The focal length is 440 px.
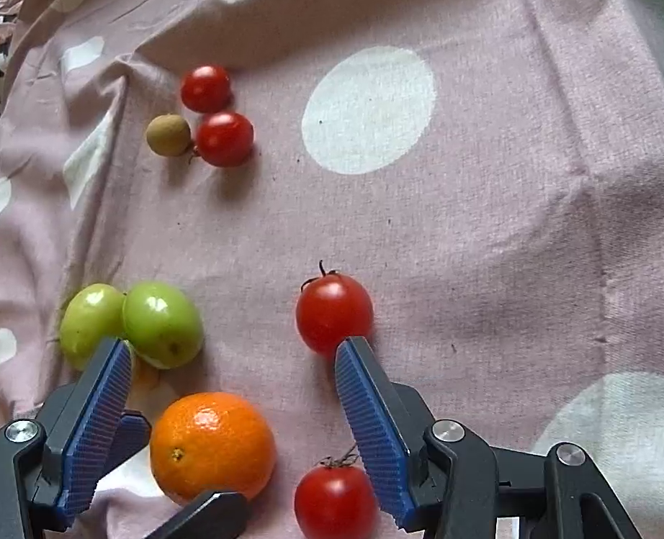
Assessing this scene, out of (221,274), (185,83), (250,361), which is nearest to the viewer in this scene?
(250,361)

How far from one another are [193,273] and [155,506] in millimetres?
112

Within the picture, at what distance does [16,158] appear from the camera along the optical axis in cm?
33.1

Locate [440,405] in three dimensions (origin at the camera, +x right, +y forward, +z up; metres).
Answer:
(0.037, 0.141, -0.045)

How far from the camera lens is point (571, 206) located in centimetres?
12.7

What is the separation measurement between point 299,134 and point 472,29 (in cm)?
9.9

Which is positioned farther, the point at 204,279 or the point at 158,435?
the point at 204,279

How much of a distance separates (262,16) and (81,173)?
0.151m

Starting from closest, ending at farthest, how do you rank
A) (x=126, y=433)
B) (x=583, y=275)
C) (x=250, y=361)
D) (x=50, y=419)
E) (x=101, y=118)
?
(x=50, y=419), (x=583, y=275), (x=126, y=433), (x=250, y=361), (x=101, y=118)

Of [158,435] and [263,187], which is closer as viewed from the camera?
[158,435]

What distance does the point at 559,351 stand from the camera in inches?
4.88

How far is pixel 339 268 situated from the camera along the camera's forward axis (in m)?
0.177

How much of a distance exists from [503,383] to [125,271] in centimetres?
19.9

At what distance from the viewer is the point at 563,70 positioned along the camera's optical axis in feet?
0.443

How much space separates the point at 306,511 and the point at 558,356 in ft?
0.297

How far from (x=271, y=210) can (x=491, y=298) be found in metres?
0.108

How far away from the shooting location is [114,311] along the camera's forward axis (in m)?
0.196

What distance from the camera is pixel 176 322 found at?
0.175m

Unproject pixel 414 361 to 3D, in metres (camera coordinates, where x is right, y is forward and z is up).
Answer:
(0.029, 0.151, -0.032)

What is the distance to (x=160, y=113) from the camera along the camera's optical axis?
9.88 inches

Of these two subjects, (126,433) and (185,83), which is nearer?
(126,433)

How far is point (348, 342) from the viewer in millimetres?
120

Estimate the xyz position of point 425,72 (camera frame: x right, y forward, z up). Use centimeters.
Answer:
(4.6, 18.4, 8.7)
